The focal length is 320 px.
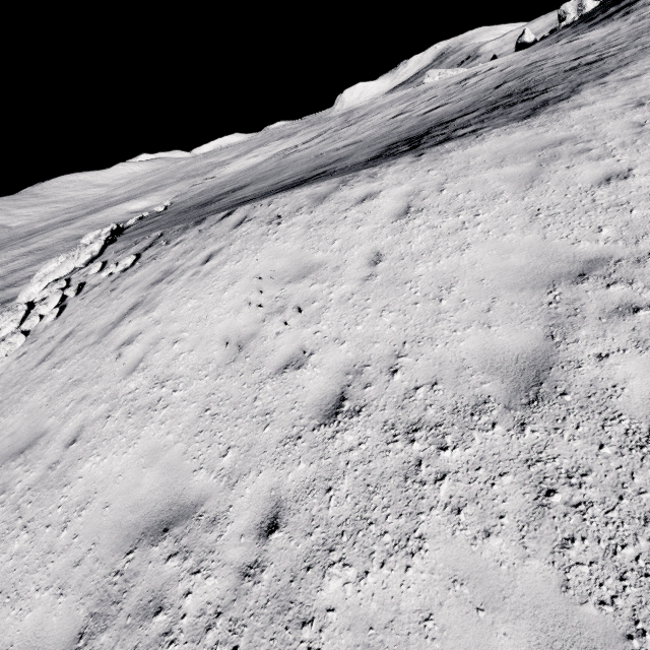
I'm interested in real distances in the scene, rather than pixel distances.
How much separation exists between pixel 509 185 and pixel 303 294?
13.8 ft

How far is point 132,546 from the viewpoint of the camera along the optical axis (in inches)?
147

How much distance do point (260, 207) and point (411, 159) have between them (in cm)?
393

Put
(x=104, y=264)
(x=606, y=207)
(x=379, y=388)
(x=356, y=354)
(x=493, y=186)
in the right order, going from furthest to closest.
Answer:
(x=104, y=264) → (x=493, y=186) → (x=606, y=207) → (x=356, y=354) → (x=379, y=388)

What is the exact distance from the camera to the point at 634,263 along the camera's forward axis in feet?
13.1

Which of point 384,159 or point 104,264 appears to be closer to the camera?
point 384,159

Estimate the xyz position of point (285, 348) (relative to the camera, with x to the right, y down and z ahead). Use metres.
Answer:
(-0.61, 0.37, 5.03)

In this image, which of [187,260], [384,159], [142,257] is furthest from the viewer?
[142,257]

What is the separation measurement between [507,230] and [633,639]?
15.5ft

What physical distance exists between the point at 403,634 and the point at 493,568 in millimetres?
846

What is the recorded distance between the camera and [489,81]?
54.5 feet

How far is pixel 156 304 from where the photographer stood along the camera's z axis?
727 centimetres

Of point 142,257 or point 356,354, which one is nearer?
point 356,354

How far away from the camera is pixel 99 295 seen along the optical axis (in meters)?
9.48

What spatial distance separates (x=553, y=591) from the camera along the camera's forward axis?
234 cm

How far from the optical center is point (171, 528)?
3.70 m

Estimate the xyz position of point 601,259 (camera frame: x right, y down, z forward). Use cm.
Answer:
(355, -84, 417)

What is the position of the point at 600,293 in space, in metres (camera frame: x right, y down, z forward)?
(3.26, -0.38, 3.85)

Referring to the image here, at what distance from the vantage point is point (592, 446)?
285 centimetres

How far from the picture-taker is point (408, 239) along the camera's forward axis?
5797mm

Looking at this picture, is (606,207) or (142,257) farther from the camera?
(142,257)

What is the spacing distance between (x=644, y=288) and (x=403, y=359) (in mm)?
2818

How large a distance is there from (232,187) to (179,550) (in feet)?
53.8
